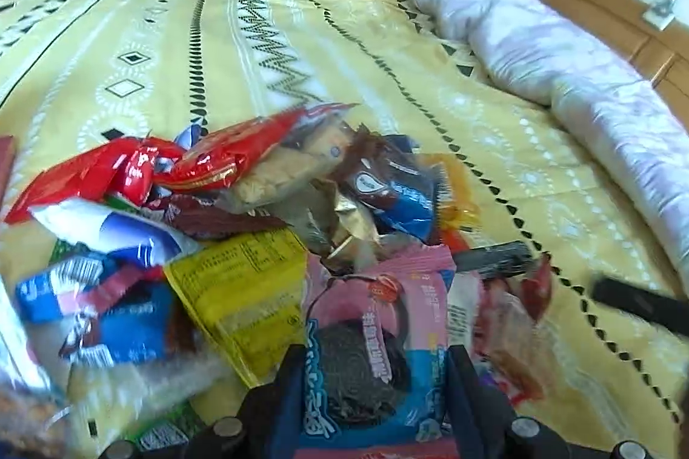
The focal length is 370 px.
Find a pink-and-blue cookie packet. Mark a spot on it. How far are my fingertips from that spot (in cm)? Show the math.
Where the fingertips would meet: pixel (370, 364), depth ≈ 13.1 cm
Pink-and-blue cookie packet: pixel (371, 361), depth ≈ 10.5 cm
Forward = object depth - fingertip depth = 10.5 - 13.1 = -2.6 cm
Right of the fingertips ≈ 0.0 cm
Down from the fingertips ≈ -0.8 cm
Total distance = sqrt(forward^2 + right^2 + down^2) = sqrt((-2.6)^2 + 0.0^2 + (-0.8)^2) = 2.7 cm
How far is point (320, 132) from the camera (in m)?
0.259
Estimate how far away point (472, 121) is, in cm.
55.0
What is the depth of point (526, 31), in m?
0.635
